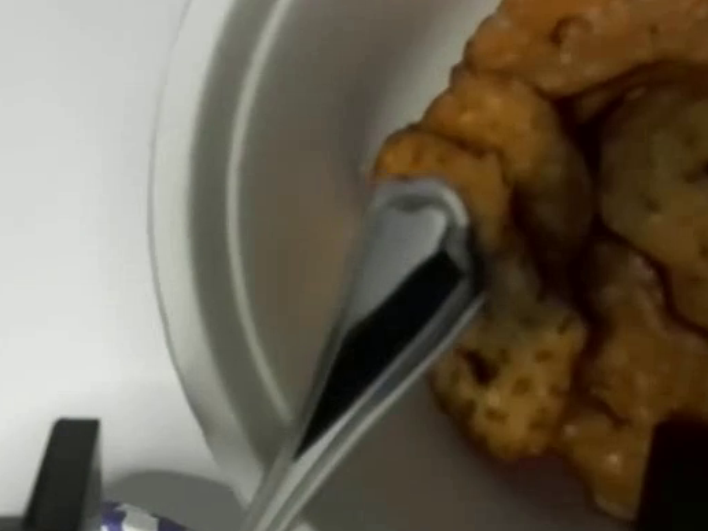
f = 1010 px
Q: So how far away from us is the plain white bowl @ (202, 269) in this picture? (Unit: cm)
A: 17.4
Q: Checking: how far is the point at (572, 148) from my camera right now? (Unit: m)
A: 0.171
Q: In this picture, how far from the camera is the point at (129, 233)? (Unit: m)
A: 0.244
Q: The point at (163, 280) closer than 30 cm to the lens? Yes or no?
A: yes
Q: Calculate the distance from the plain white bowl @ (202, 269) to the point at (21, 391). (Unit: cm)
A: 10.8
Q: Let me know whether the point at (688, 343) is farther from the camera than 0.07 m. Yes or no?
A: yes
